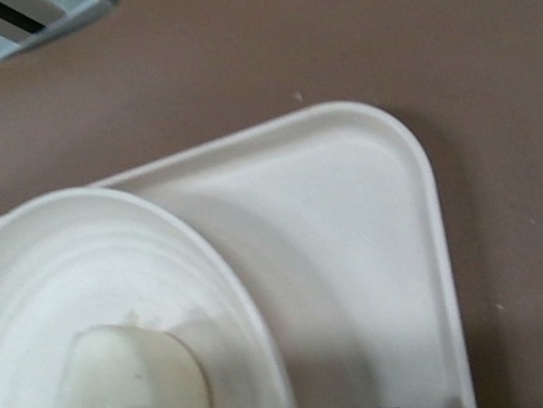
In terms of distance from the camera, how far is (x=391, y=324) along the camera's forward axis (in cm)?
17.0

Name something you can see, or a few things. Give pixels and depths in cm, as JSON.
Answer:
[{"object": "bun", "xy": [138, 401], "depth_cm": 17.4}, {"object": "tray", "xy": [376, 198], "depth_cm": 18.0}]

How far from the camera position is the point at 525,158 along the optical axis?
6.43 inches

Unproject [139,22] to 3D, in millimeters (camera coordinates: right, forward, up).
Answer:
(-58, 258, 80)

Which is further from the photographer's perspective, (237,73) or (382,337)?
(237,73)

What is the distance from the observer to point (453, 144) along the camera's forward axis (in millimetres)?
175

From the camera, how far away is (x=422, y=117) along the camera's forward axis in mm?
182

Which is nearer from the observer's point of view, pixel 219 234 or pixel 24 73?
pixel 219 234

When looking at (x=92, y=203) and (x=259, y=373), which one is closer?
(x=259, y=373)

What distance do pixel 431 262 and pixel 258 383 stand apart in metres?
0.068

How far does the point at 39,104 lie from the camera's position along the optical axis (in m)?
0.283

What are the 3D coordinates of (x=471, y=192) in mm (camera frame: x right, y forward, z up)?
(60, 169, 3)

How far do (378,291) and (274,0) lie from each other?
0.119 m

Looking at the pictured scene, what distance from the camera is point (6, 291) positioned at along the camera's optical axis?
0.797ft

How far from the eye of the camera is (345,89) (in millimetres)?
198

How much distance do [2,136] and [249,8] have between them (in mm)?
151

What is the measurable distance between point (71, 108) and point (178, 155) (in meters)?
0.083

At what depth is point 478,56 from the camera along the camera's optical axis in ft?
0.577
